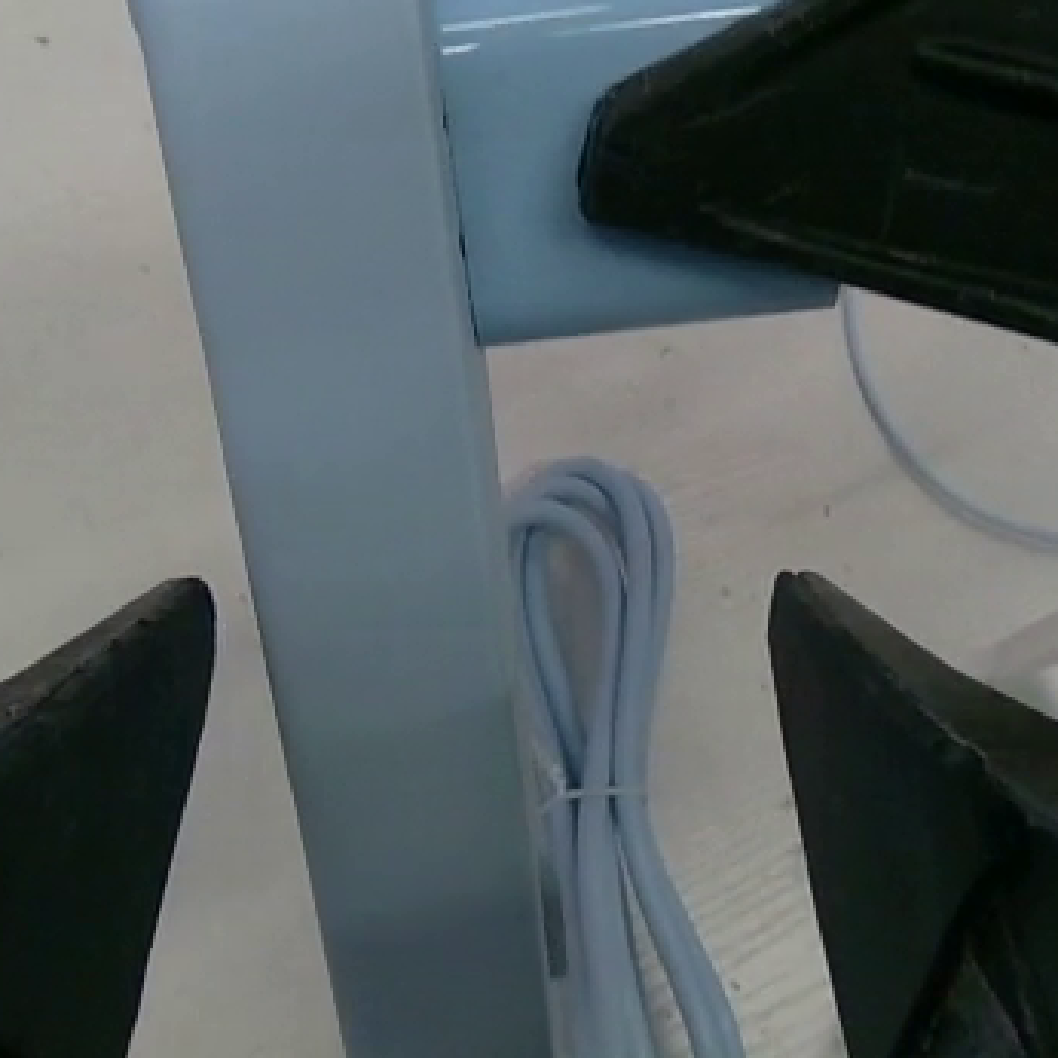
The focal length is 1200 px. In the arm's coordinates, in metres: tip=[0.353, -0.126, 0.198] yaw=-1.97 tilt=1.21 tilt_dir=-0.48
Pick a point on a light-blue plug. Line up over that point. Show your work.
Light-blue plug: at (527, 157)
Where the gripper would land: (495, 591)
Offset right in the image ≈ -0.003 m
Offset up in the image ≈ 0.039 m
Image right, in the arm's axes = (cos(yaw), sin(yaw)) = (cos(-1.97), sin(-1.97)) = (-0.389, -0.921)
Image up, in the arm's axes = (-sin(yaw), cos(yaw)) = (0.921, -0.389)
Move = offset right × image right + offset up × image up = -0.003 × (-0.389, -0.921) + 0.039 × (0.921, -0.389) = (0.037, -0.012) m
New position = tip + move = (0.353, -0.126) + (0.037, -0.012) = (0.390, -0.138) m
Length of the move = √(0.037² + (-0.012)²) = 0.039 m
Lined up already (within 0.02 m)? 0.039 ≥ 0.02, so no
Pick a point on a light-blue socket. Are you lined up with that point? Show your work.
Light-blue socket: at (328, 509)
Where the gripper would land: (495, 591)
Offset right in the image ≈ -0.021 m
Offset up in the image ≈ 0.004 m
Image right, in the arm's axes = (cos(yaw), sin(yaw)) = (cos(-1.97), sin(-1.97)) = (-0.389, -0.921)
Image up, in the arm's axes = (-sin(yaw), cos(yaw)) = (0.921, -0.389)
Move = offset right × image right + offset up × image up = -0.021 × (-0.389, -0.921) + 0.004 × (0.921, -0.389) = (0.012, 0.018) m
New position = tip + move = (0.353, -0.126) + (0.012, 0.018) = (0.365, -0.108) m
Length of the move = √(0.012² + 0.018²) = 0.022 m
Lined up (within 0.02 m)? 0.022 ≥ 0.02, so no
